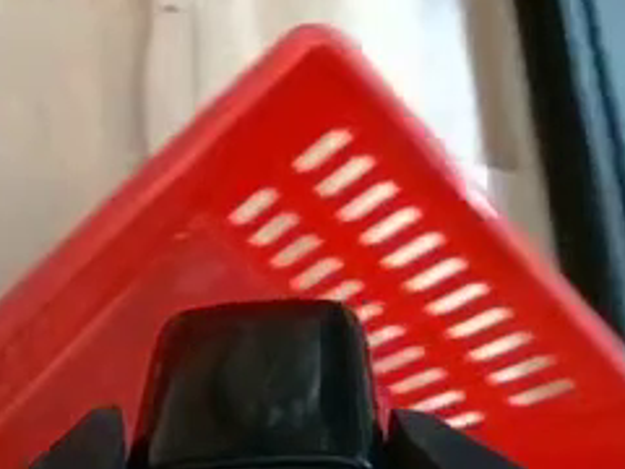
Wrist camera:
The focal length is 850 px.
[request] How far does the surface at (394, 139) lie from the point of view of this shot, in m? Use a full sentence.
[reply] The surface at (394, 139) appears at a camera distance of 0.170 m.
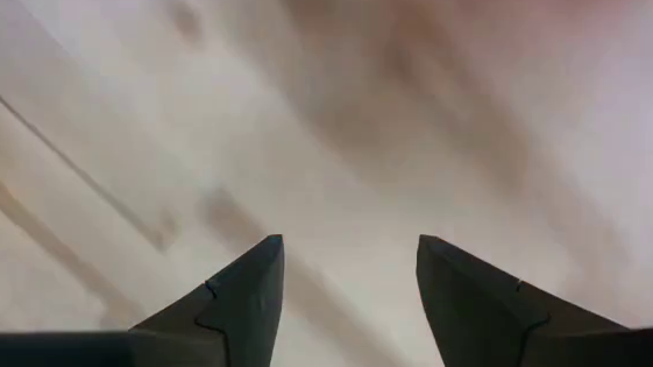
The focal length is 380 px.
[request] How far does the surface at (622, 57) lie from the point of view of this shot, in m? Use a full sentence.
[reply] The surface at (622, 57) appears at a camera distance of 0.133 m.
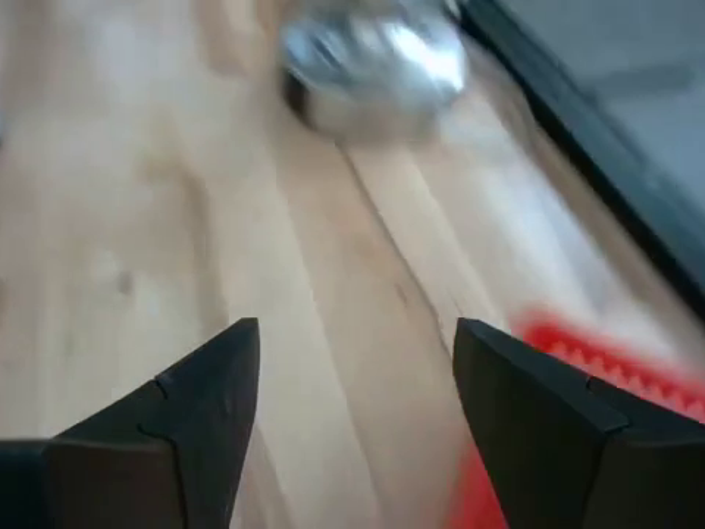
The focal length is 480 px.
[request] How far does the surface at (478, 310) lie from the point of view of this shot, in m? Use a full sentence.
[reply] The surface at (478, 310) appears at a camera distance of 0.252 m.
